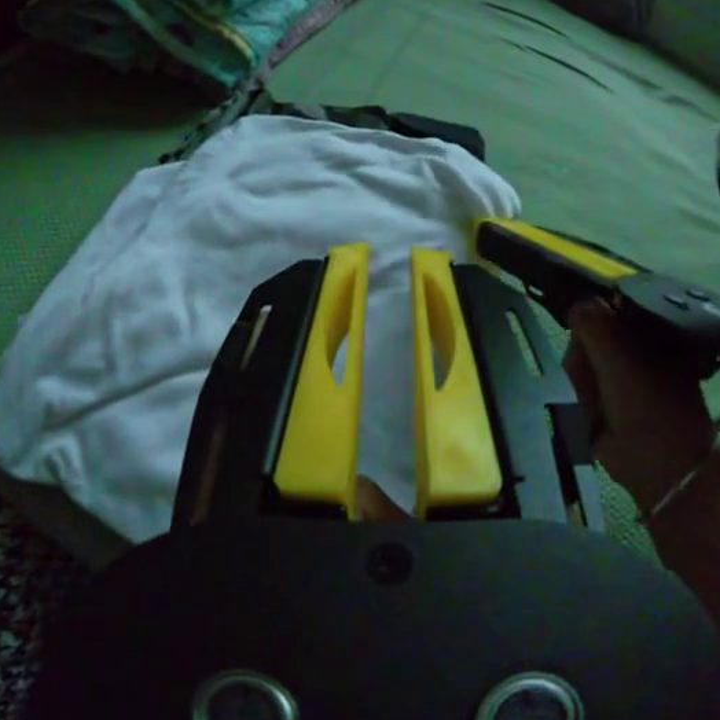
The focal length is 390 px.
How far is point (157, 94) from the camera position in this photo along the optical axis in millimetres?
320

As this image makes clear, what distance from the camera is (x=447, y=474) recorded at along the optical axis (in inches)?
2.72

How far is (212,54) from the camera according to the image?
0.927 feet

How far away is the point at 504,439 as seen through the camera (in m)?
0.072

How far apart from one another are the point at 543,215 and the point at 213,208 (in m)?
0.297

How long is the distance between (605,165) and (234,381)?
509 mm

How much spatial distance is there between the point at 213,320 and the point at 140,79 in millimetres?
344

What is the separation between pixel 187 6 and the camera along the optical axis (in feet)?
0.807

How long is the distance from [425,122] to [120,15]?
13.03 inches

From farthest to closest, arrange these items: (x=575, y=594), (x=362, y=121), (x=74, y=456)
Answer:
(x=362, y=121), (x=74, y=456), (x=575, y=594)

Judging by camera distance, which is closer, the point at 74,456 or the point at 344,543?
the point at 344,543

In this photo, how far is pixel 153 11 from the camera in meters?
0.238

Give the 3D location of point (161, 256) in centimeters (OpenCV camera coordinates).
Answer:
(-12.9, -6.1, 22.5)

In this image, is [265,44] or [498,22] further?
[498,22]

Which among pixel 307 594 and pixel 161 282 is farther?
pixel 161 282

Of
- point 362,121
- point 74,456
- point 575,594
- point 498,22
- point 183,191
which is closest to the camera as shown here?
point 575,594

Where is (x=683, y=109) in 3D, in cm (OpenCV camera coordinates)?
(72.7, -52.0, 53.7)

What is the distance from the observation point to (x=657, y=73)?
588mm

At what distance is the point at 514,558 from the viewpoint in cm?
5.3

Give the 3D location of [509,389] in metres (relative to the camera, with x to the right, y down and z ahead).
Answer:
(0.031, 0.007, 0.079)

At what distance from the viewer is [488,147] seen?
1.173 feet

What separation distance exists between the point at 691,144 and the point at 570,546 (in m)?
0.822

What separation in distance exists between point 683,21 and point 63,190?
61.67 inches
